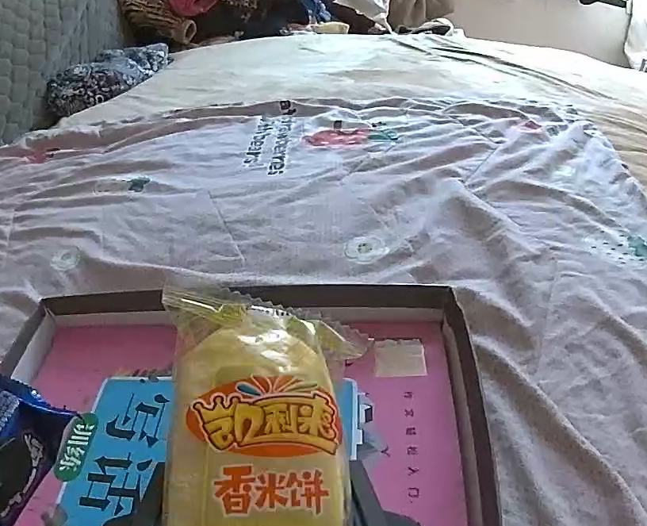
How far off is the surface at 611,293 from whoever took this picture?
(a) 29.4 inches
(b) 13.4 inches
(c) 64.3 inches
(b) 13.4 inches
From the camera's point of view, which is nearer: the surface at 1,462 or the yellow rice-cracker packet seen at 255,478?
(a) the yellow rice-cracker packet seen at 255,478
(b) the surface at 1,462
(a) the yellow rice-cracker packet seen at 255,478
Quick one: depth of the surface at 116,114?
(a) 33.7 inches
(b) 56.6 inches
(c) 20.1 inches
(a) 33.7 inches
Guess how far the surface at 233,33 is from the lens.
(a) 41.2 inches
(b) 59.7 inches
(b) 59.7 inches
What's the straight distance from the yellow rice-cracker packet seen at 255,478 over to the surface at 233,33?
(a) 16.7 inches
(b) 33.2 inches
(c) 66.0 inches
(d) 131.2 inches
(c) 66.0 inches
